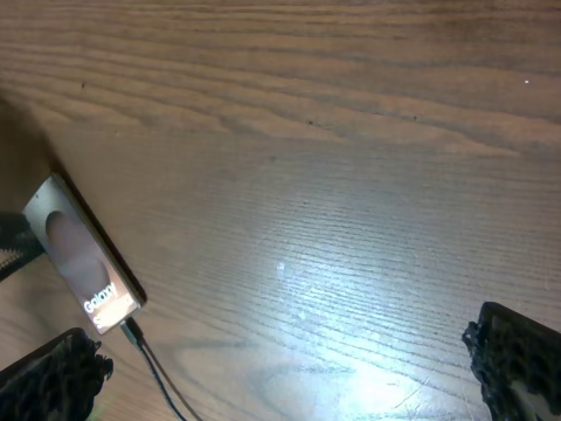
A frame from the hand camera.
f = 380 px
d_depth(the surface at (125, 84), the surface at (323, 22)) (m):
0.067
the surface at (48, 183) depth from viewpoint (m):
0.370
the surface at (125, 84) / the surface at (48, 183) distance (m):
0.132
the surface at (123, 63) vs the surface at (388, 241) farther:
surface at (123, 63)
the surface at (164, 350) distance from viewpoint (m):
0.374
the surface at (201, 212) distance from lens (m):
0.328
